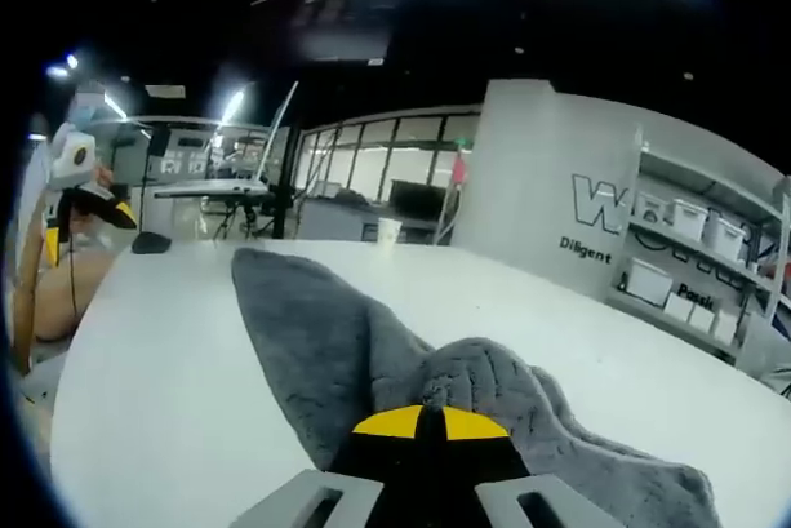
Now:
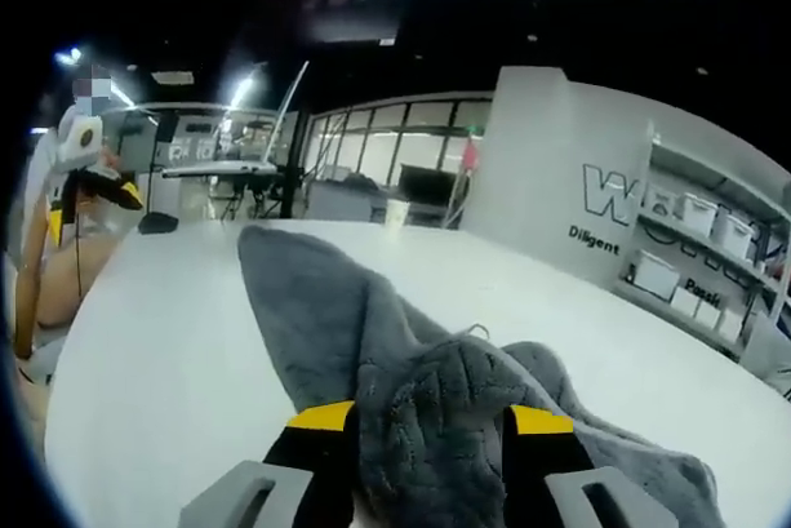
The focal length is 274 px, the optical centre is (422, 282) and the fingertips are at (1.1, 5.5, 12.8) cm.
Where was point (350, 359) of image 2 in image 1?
[351, 387]
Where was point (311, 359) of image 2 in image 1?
[311, 389]
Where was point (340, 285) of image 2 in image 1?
[336, 310]
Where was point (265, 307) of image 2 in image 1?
[261, 335]
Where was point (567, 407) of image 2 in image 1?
[566, 424]
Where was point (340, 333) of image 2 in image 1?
[338, 362]
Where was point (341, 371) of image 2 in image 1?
[342, 400]
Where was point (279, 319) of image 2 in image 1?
[276, 347]
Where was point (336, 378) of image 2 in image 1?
[338, 407]
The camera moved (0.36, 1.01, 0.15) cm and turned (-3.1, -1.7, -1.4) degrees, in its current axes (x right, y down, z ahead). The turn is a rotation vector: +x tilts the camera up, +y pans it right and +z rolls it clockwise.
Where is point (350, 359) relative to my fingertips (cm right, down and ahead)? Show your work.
Match in image 1: (351, 387)
Lens distortion: small
Corrected for the turn = (351, 387) rotated by (3.1, 1.7, 1.4) degrees = (359, 368)
Shift in x = 359 - 350 = 9 px, too small to triangulate
Depth by eye ≈ 19.9 cm
Right of the camera ≈ -5.5 cm
Down from the camera ≈ 5.9 cm
From the fingertips = (right, down, depth) - fingertips = (-5.5, 5.9, 19.9) - (1.1, 5.5, 12.8) = (-6.6, 0.4, 7.1) cm
Between the fingers? no
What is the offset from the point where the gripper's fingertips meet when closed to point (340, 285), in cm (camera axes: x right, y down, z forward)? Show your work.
Match in image 1: (336, 310)
Lens distortion: small
Corrected for the turn = (336, 310) rotated by (3.1, 1.7, 1.4) degrees = (345, 293)
Shift in y = 293 - 285 = 8 px, too small to triangulate
Depth by eye ≈ 32.1 cm
Right of the camera ≈ -10.0 cm
Down from the camera ≈ 0.4 cm
From the fingertips = (right, down, depth) - fingertips = (-10.0, 0.4, 32.1) - (1.1, 5.5, 12.8) = (-11.1, -5.1, 19.3) cm
Between the fingers? no
